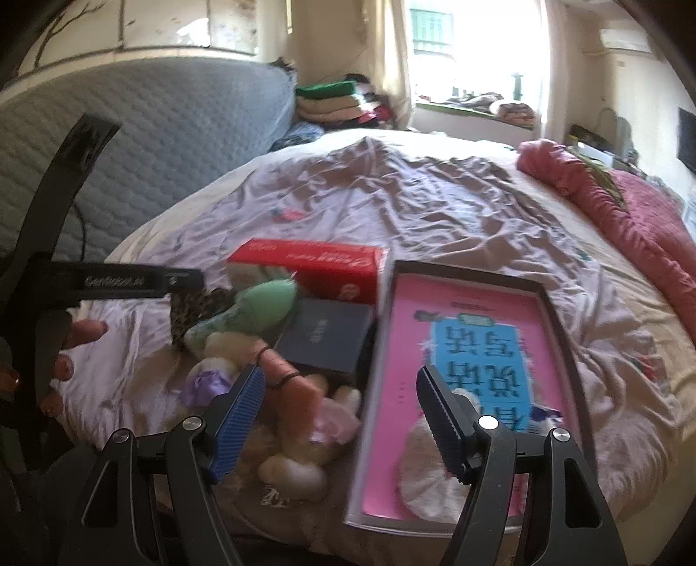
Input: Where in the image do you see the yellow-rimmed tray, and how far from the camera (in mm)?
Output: no yellow-rimmed tray visible
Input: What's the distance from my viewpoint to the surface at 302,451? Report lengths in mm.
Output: 173
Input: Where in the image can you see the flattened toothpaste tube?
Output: no flattened toothpaste tube in view
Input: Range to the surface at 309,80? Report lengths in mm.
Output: 2046
